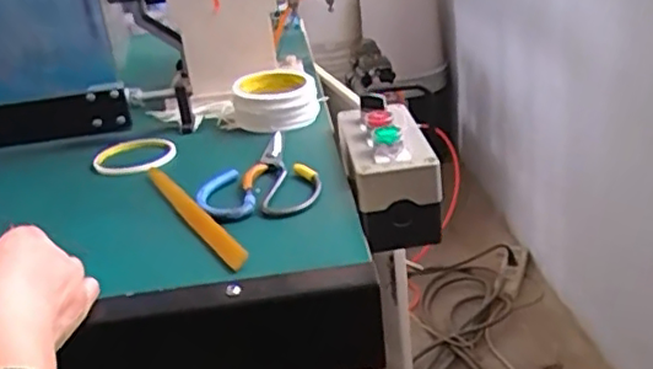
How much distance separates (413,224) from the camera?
2.086ft

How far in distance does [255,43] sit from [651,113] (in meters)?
0.889

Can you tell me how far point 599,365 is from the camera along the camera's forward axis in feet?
4.824

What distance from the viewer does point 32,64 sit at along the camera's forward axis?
1.034 meters

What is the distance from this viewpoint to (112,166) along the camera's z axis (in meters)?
0.734

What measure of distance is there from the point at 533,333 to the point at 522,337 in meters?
0.031

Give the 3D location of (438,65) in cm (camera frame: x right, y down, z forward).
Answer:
(38.3, -40.4, 235.9)

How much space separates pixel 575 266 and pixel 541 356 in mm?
284

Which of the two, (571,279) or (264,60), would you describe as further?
(571,279)

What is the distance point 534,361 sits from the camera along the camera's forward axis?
155.9 cm

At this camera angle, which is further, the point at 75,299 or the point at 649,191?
the point at 649,191

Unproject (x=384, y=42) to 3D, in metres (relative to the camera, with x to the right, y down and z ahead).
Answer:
(0.211, -0.512, 2.498)

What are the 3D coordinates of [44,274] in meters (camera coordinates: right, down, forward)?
(-0.174, 0.056, 0.428)

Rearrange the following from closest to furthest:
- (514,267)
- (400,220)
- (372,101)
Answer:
(400,220) < (372,101) < (514,267)

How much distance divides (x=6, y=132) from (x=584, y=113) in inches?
50.22

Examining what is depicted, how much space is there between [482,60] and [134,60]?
1226mm

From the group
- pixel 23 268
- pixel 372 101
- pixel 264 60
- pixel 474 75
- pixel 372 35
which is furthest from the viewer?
pixel 372 35

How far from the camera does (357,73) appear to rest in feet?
6.895

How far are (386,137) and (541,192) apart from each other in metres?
1.344

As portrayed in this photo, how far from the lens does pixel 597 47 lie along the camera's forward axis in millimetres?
1466

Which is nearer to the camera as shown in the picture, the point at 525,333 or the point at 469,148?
the point at 525,333

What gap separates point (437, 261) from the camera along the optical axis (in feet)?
6.759

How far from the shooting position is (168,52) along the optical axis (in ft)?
3.465
